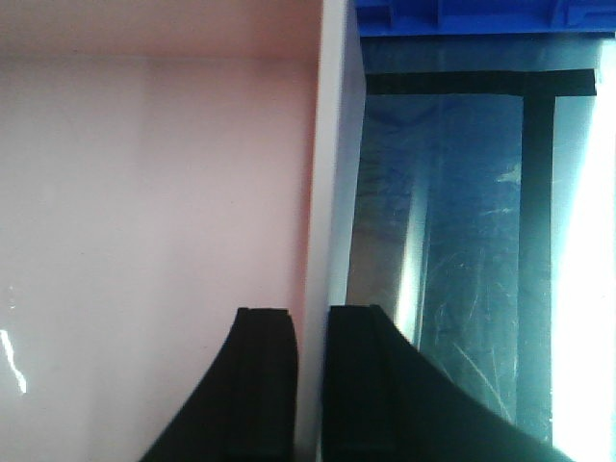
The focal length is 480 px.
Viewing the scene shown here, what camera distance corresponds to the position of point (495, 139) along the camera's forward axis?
0.948 feet

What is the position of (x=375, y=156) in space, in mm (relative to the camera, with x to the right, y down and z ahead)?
(43, -38, 303)

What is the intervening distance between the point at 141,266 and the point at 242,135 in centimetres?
6.8

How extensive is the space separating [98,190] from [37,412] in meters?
0.10

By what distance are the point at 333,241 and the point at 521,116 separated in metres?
0.24

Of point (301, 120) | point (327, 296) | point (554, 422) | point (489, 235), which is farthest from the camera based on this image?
point (489, 235)

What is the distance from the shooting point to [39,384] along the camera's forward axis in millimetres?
201

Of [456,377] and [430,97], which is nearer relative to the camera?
[456,377]

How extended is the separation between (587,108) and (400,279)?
0.486ft

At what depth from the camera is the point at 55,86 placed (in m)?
0.20

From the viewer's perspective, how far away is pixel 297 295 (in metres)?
0.19

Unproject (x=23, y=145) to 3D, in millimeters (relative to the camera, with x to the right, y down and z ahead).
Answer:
(-121, -30, 206)

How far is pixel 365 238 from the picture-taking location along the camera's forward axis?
0.29 m

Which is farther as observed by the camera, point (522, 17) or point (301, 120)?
point (522, 17)

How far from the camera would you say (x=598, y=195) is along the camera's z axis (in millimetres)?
264

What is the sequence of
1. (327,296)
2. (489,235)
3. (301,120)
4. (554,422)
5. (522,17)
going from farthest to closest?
(522,17) > (489,235) > (554,422) > (301,120) > (327,296)

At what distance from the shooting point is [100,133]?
20.1cm

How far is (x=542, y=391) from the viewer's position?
0.786 ft

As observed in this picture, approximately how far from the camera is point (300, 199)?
189 mm

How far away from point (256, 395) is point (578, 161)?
0.26 metres

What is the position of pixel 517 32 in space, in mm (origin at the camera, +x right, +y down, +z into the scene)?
(130, -115, 302)

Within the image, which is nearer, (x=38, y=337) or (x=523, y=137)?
(x=38, y=337)

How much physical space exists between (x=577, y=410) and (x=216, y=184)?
20.3 cm
